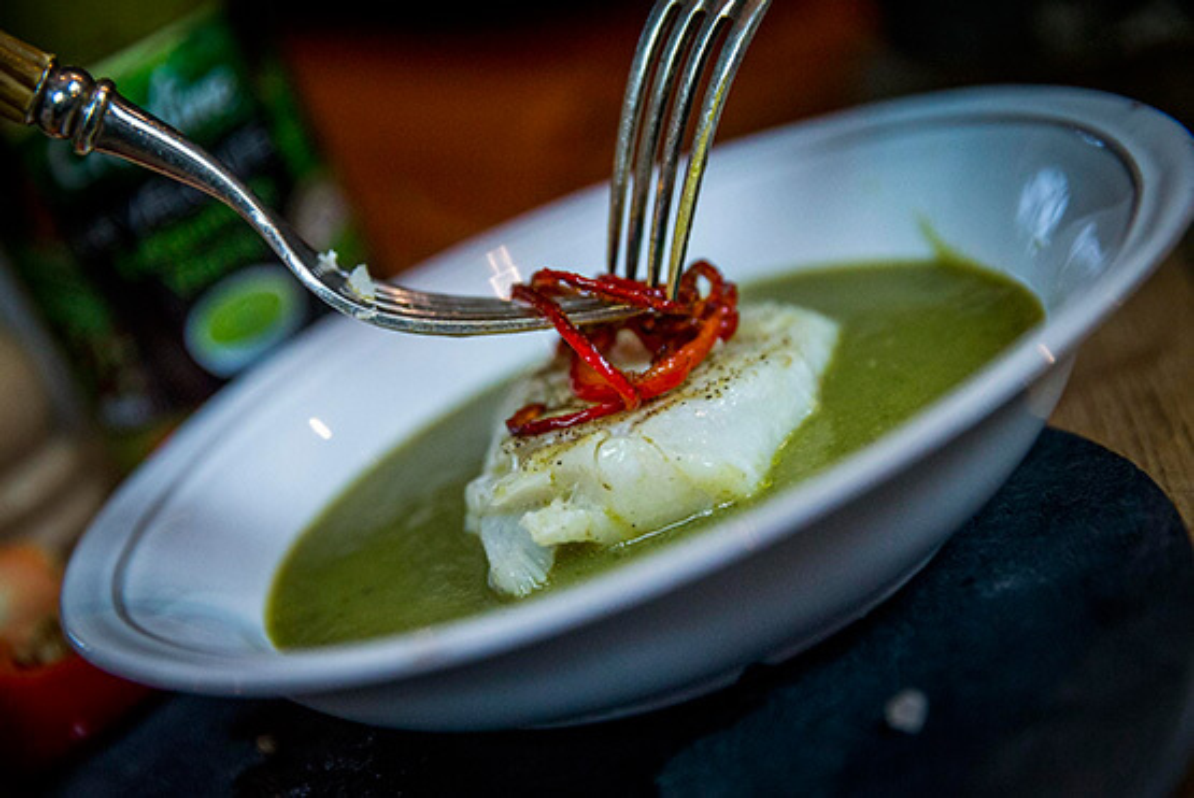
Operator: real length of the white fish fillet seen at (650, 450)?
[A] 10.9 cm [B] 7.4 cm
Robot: B
